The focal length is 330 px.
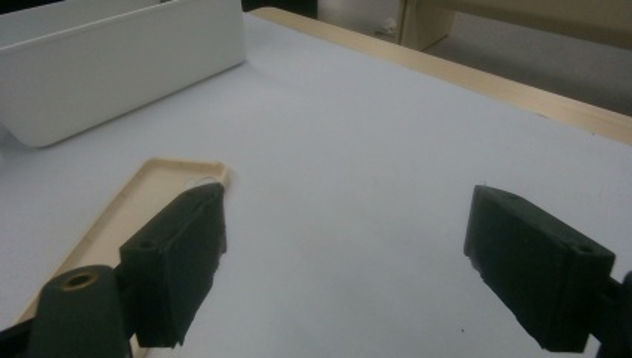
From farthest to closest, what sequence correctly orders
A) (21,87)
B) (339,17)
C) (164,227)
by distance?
(339,17), (21,87), (164,227)

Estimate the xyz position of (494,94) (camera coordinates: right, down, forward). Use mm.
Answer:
(222, -104, 400)

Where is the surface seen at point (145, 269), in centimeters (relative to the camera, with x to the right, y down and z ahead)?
(-3.3, 1.8, 6.3)

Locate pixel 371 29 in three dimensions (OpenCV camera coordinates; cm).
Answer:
(38.6, -102.8, 221.8)

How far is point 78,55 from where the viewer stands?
0.292 metres

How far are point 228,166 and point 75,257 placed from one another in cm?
13.0

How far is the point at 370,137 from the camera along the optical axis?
0.313 meters

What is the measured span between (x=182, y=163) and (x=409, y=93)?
254 millimetres

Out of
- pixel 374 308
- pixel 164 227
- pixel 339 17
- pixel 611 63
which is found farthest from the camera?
pixel 339 17

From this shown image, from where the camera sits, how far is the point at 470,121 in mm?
328

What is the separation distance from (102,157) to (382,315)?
28.4 cm

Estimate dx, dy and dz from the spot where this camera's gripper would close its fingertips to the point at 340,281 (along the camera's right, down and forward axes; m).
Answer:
(0.007, 0.060, 0.098)

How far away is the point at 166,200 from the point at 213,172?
0.146 feet

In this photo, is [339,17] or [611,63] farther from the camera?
[339,17]

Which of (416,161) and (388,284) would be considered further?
(416,161)

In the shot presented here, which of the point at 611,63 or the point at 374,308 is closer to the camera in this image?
the point at 374,308

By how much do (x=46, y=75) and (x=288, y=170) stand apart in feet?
0.748

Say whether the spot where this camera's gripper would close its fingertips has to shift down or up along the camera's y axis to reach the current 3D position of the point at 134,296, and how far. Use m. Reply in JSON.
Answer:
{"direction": "down", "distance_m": 0.017}

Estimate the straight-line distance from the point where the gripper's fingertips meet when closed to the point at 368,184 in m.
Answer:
0.163

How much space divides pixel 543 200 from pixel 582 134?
0.363 ft

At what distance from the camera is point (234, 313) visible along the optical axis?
0.648ft

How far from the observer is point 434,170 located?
0.919 feet

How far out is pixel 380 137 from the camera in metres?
0.313

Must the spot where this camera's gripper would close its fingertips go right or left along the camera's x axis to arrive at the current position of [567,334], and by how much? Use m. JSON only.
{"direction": "right", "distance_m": 0.044}

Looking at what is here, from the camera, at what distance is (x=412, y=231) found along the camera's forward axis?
0.236 meters

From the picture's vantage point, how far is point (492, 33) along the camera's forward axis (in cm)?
214.9

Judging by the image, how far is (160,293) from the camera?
2.53 inches
